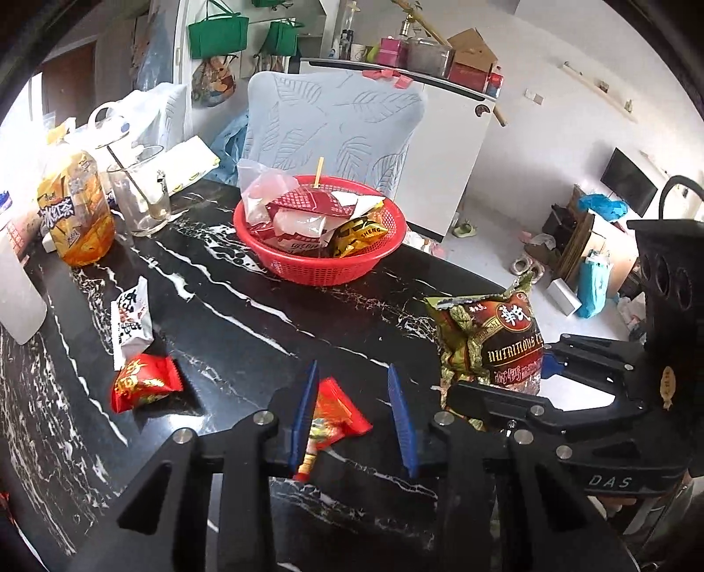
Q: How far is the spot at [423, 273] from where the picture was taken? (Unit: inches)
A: About 12.2 inches from the camera.
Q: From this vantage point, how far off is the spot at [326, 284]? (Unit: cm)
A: Maybe 25.4 centimetres.
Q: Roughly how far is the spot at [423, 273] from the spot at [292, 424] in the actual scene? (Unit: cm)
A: About 26.4 centimetres.
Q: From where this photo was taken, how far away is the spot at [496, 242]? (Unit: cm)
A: That's 186.4 centimetres.
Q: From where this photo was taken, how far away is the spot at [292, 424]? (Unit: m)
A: Approximately 0.076 metres.
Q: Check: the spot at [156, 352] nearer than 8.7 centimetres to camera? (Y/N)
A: N
